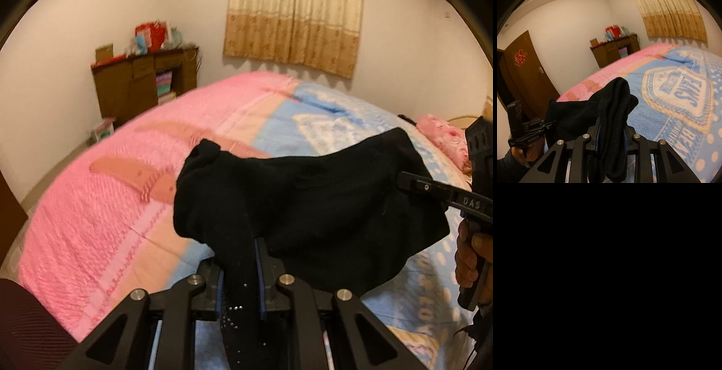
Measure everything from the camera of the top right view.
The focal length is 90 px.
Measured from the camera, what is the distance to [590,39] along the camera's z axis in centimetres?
177.2

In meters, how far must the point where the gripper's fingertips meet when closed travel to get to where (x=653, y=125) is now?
0.131

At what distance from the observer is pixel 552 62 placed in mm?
1481

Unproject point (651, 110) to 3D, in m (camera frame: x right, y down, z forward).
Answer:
(0.119, 0.039, 0.230)

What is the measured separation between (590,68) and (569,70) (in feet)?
1.759

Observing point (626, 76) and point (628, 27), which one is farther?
point (628, 27)

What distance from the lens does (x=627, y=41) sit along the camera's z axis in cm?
174.8

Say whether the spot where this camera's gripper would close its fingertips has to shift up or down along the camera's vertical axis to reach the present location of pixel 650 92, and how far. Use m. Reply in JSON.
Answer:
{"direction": "up", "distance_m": 0.053}

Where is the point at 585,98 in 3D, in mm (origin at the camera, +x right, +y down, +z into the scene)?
(-112, 7, 374)

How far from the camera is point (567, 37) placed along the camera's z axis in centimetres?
145.7

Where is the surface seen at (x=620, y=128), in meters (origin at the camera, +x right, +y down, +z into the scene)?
(0.011, 0.033, 0.088)

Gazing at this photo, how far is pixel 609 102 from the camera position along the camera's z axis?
0.100 meters

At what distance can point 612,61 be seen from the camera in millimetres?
1732

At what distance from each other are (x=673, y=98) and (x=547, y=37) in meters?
2.308

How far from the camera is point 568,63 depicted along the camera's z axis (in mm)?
1711

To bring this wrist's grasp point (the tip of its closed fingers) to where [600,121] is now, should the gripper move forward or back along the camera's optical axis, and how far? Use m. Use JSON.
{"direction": "back", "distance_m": 0.037}

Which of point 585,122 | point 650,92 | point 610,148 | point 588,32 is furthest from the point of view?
point 588,32

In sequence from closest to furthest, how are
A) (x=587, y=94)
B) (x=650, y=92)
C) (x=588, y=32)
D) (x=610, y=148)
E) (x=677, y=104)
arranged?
(x=610, y=148), (x=677, y=104), (x=650, y=92), (x=587, y=94), (x=588, y=32)

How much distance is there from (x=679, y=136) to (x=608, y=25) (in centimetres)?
271.2

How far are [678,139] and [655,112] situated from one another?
0.339ft

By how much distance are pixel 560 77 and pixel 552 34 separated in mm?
1080

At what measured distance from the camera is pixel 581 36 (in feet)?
5.349

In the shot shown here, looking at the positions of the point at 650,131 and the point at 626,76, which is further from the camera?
the point at 626,76

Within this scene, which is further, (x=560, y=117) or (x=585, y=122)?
(x=560, y=117)

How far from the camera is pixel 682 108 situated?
184 millimetres

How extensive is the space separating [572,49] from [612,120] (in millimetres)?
2113

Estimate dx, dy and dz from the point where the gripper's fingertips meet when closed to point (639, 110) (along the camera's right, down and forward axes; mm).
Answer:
(86, 4, 117)
